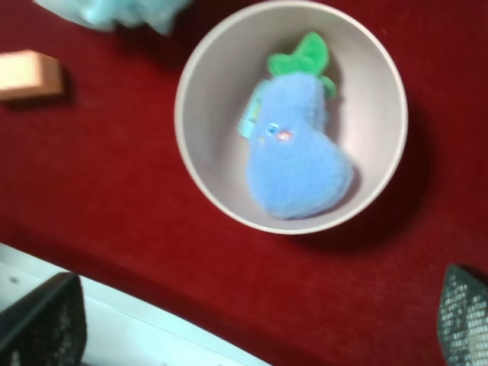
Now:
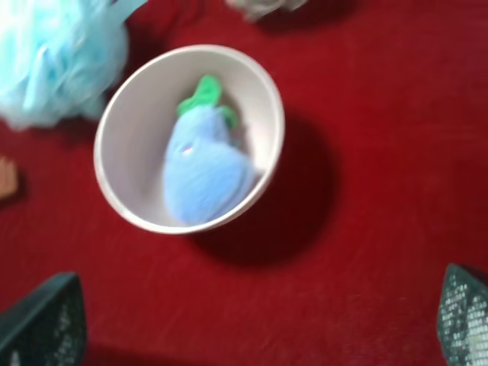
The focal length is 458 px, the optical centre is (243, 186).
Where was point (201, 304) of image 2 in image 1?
[251, 273]
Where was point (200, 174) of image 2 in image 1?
[295, 172]
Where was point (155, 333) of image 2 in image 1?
[200, 287]
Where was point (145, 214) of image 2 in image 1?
[219, 188]
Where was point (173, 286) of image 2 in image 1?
[225, 247]
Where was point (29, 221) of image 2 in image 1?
[74, 134]
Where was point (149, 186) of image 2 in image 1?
[221, 144]
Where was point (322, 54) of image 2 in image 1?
[456, 27]
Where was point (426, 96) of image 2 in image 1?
out of view
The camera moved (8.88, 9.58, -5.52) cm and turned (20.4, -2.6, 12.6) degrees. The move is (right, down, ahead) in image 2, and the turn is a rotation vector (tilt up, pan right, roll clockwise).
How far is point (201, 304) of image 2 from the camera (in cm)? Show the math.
Same point in image 1: (251, 273)
Lens distortion: small
Corrected for the turn = (251, 273) rotated by (-20.4, 2.6, -12.6) degrees = (316, 455)
Parallax in y = 455 − 304 = 151 px
Pixels from centre = 455 − 186 = 269 px
Depth = (focal length × move down − pixels from centre × move ahead) ÷ parallax = (458 × 9.58 − 269 × (-5.52)) ÷ 151 = (4387.64 − (-1484.88)) ÷ 151 = 5872.52 ÷ 151 = 38.9 cm
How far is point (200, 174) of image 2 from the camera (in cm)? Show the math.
Same point in image 1: (295, 172)
Lens distortion: small
Corrected for the turn = (295, 172) rotated by (-20.4, 2.6, -12.6) degrees = (334, 325)
Parallax in y = 325 − 174 = 151 px
Pixels from centre = 325 − 186 = 139 px
Depth = (focal length × move down − pixels from centre × move ahead) ÷ parallax = (458 × 9.58 − 139 × (-5.52)) ÷ 151 = (4387.64 − (-767.28)) ÷ 151 = 5154.92 ÷ 151 = 34.1 cm
